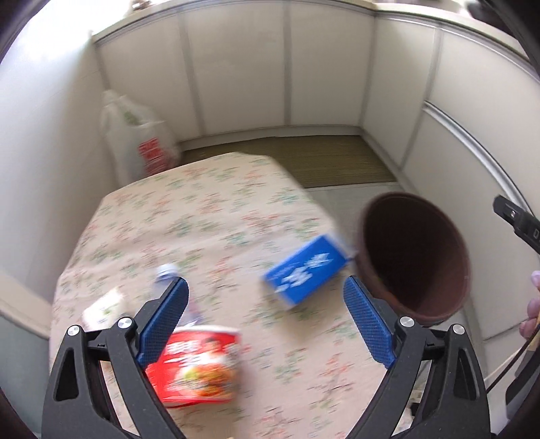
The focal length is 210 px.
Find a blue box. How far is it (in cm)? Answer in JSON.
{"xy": [305, 272], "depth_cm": 25.8}
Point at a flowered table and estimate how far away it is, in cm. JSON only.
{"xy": [209, 216], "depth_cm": 37.5}
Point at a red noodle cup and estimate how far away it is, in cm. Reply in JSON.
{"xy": [199, 363], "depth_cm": 16.1}
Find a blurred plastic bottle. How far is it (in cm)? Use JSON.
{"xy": [165, 274], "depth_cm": 26.2}
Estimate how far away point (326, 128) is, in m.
0.973
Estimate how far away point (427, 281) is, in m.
0.369
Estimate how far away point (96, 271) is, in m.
0.306
